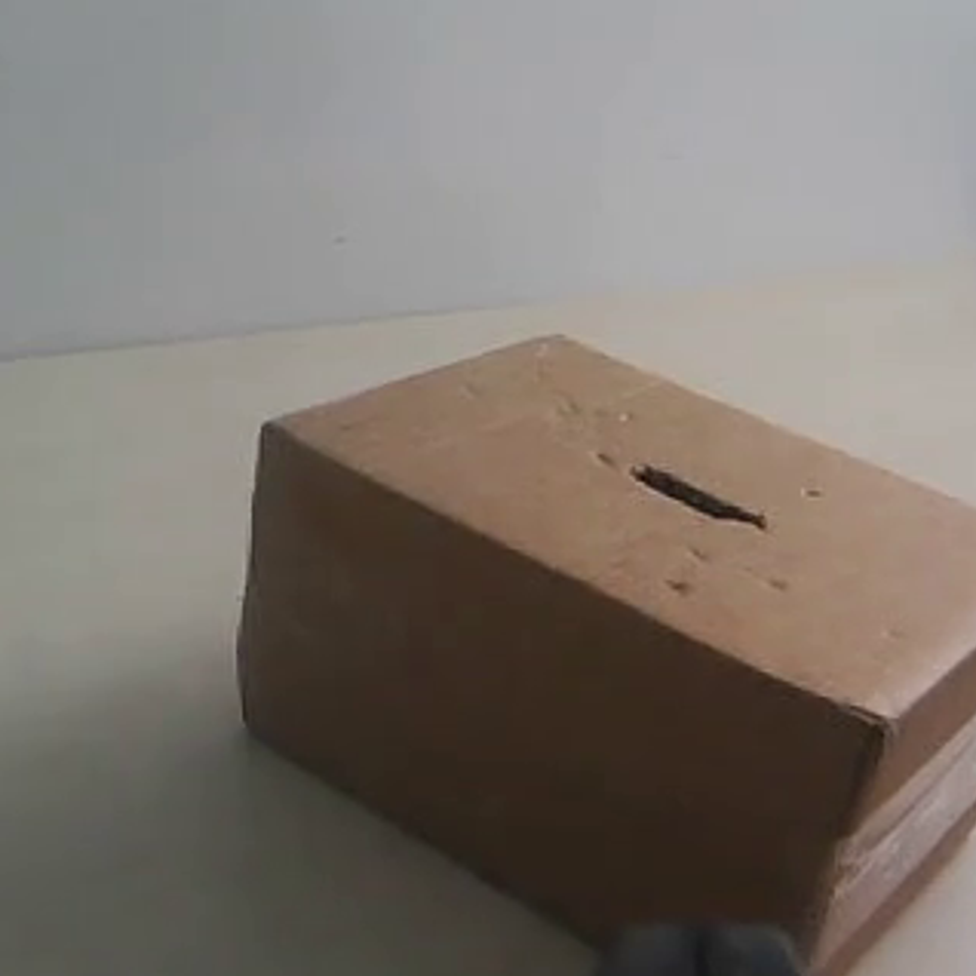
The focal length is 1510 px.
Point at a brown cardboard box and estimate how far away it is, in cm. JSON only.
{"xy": [664, 658], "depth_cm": 36.1}
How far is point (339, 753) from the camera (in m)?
0.44
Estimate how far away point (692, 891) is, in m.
0.38
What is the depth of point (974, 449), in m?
0.77
